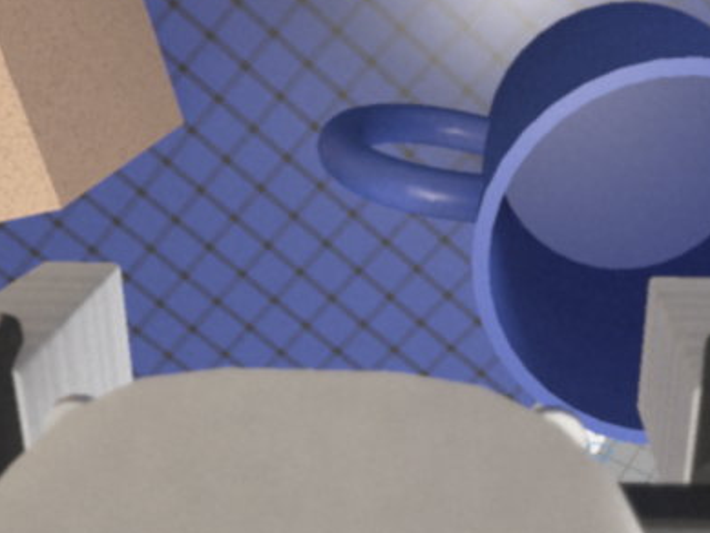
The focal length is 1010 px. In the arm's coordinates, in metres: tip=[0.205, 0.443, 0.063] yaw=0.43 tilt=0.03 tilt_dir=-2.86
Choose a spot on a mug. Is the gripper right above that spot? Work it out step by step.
Mug: at (634, 198)
Where the gripper would land: (429, 189)
Offset right in the image: about 0.050 m
Offset up in the image: about -0.024 m
Image right, in the arm's axes = (cos(yaw), sin(yaw)) = (cos(0.43), sin(0.43)) = (0.909, 0.417)
Image up, in the arm's axes = (-sin(yaw), cos(yaw)) = (-0.417, 0.909)
Move = offset right * image right + offset up * image up = 0.050 * (0.909, 0.417) + (-0.024) * (-0.417, 0.909) = (0.055, -0.001) m
Target = tip + move = (0.205, 0.443) + (0.055, -0.001) = (0.260, 0.442) m
Distance to move = sqrt(0.055^2 + (-0.001)^2) = 0.055 m
Lined up (within 0.02 m)? 0.055 >= 0.02, so no
